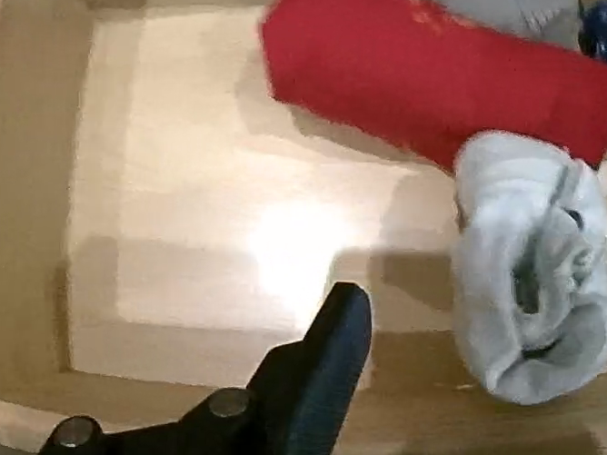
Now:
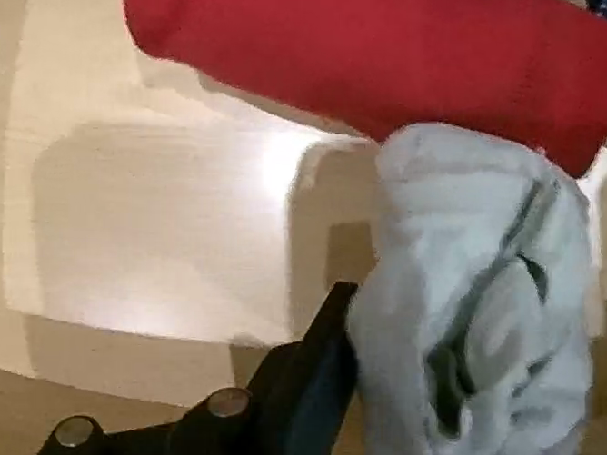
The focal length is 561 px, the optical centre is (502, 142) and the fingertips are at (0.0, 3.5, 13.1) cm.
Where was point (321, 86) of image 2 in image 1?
[412, 117]
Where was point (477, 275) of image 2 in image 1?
[537, 219]
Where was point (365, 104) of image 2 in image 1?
[443, 128]
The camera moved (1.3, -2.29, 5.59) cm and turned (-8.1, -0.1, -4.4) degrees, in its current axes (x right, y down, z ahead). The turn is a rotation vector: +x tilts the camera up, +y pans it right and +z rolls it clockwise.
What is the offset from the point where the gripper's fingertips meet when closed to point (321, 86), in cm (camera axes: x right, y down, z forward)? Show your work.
In image 1: (412, 117)
Lens distortion: small
With the camera's turn undone = (412, 117) rotated by (8.1, 0.1, 4.4) degrees = (417, 30)
Shift in x = 417 - 321 = 96 px
Pixels from centre = 417 - 502 = -85 px
Depth = (focal length · move right - pixels from centre · move ahead) / shift = (561 · 1.3 - (-85) · 5.59) / 96 = (729.3 - (-475.15)) / 96 = 1204.45 / 96 = 12.5 cm
Right of the camera ≈ -4.2 cm
Down from the camera ≈ -1.3 cm
Offset = (right, down, depth) - fingertips = (-4.2, -1.3, 12.5) - (0.0, 3.5, 13.1) = (-4.2, -4.8, -0.6) cm
Between the fingers? no
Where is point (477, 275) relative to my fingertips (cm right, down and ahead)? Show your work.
In image 1: (537, 219)
Lens distortion: small
With the camera's turn undone = (537, 219) rotated by (8.1, 0.1, 4.4) degrees = (535, 142)
Shift in y = 142 - 275 = -133 px
Pixels from centre = 142 - 142 = 0 px
Depth = (focal length · move down - pixels from centre · move ahead) / shift = (561 · (-2.29) - 0 · 5.59) / (-133) = (-1284.69 - 0) / (-133) = -1284.69 / (-133) = 9.7 cm
Right of the camera = (x - centre x) · depth / focal length = (477 - 502) · 9.7 / 561 = -0.4 cm
Down from the camera = (y - centre y) · depth / focal length = (275 - 142) · 9.7 / 561 = 2.3 cm
Offset = (right, down, depth) - fingertips = (-0.4, 2.3, 9.7) - (0.0, 3.5, 13.1) = (-0.4, -1.2, -3.4) cm
Between the fingers? no
